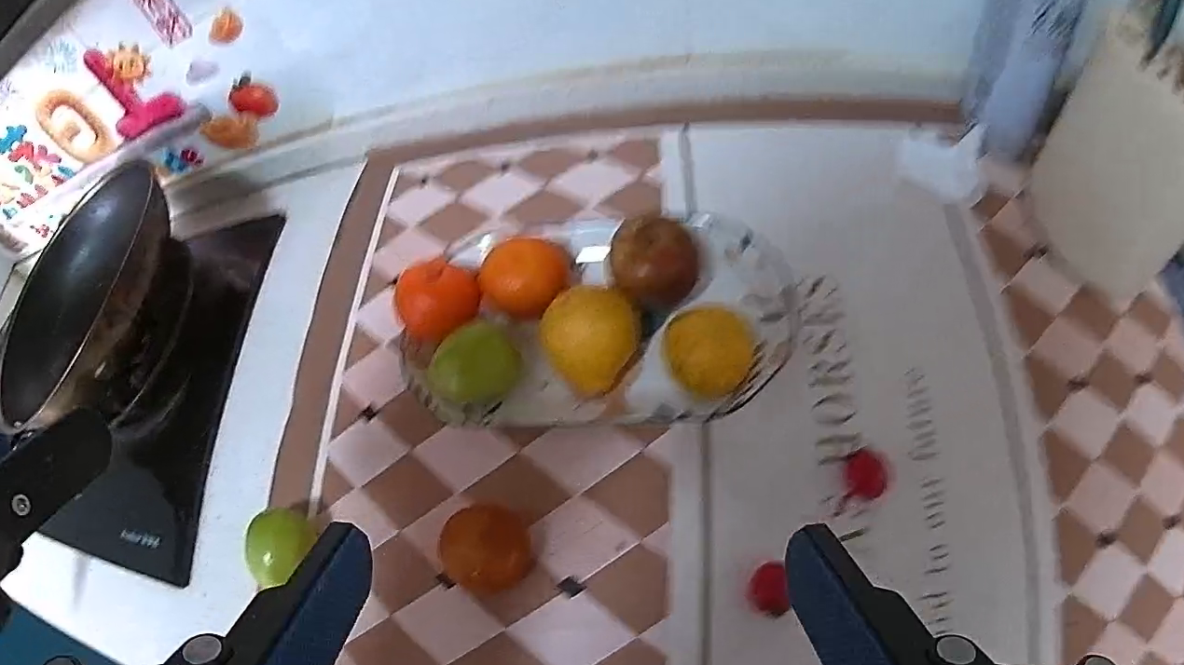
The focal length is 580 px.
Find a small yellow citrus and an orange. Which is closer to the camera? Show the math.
Small yellow citrus: at (707, 343), depth ≈ 33.1 cm
Orange: at (525, 272), depth ≈ 38.5 cm
Depths: 33.1 < 38.5
Closer to the camera: small yellow citrus
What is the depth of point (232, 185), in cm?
59.8
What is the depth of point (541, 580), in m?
0.350
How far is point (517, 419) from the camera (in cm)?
37.8
